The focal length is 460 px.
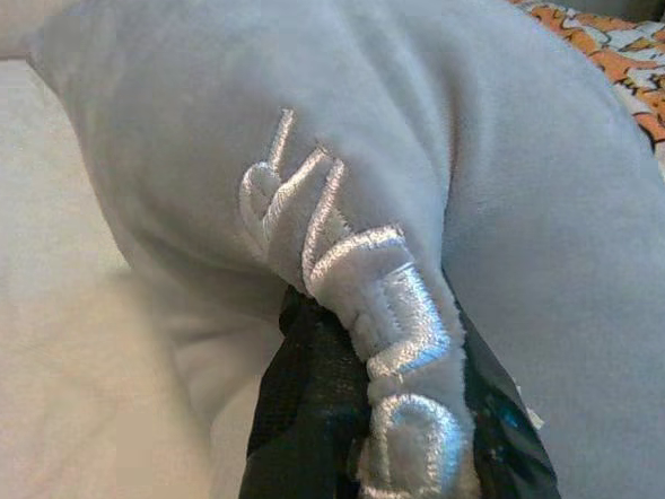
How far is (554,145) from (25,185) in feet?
1.96

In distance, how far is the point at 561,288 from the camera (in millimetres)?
105

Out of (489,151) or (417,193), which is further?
(489,151)

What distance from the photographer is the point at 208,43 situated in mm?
110

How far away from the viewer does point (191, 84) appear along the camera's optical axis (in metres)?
0.11

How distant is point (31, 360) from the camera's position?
345 mm

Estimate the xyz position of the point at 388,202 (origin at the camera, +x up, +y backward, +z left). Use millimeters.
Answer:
(7, -67, -8)

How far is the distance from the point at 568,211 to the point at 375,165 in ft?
0.20

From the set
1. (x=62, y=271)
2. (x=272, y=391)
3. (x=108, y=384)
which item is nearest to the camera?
(x=272, y=391)

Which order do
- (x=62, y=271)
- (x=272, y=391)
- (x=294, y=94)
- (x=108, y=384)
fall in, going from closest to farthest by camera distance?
(x=272, y=391)
(x=294, y=94)
(x=108, y=384)
(x=62, y=271)

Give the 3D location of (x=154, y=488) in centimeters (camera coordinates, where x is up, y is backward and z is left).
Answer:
(-14.4, -27.5, 10.7)

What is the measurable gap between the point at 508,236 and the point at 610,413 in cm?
4.3

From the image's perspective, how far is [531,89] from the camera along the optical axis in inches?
4.43

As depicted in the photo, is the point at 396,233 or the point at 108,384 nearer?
the point at 396,233

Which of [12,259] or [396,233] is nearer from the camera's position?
[396,233]

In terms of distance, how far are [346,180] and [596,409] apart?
74mm

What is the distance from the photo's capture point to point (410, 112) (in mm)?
97

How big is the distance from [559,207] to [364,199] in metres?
0.06

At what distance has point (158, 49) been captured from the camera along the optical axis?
126 mm

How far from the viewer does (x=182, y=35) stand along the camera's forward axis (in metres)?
0.12

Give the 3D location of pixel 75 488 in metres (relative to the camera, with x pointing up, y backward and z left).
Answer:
(-0.144, -0.274, 0.155)

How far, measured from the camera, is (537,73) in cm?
11.5

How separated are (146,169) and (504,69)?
3.80 inches
